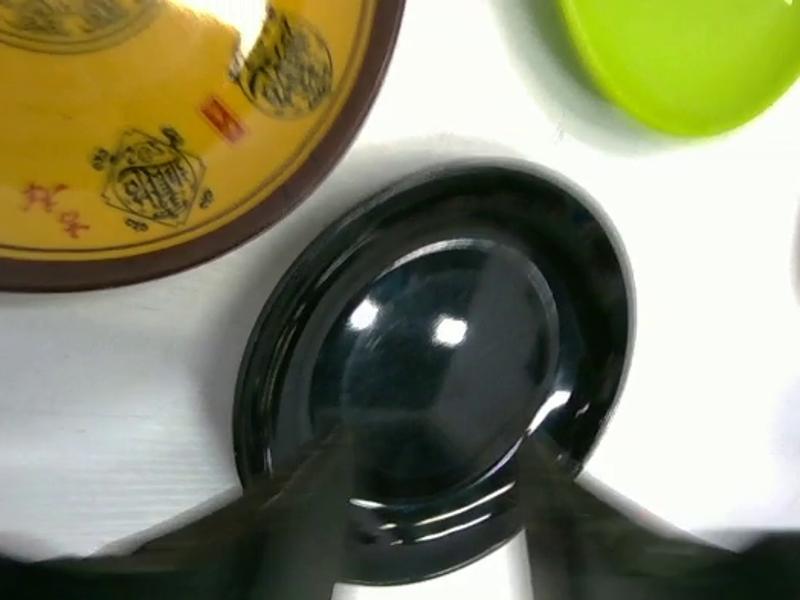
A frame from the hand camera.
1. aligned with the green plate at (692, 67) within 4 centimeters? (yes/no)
No.
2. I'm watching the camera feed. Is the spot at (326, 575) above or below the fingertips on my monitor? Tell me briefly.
In the photo, the spot at (326, 575) is below the fingertips.
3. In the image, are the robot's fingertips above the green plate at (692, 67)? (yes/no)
No.
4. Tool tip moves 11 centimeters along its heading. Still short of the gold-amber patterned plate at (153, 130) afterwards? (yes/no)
No.
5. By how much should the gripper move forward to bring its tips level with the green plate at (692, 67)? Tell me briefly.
13.0 centimeters in the pointing direction.
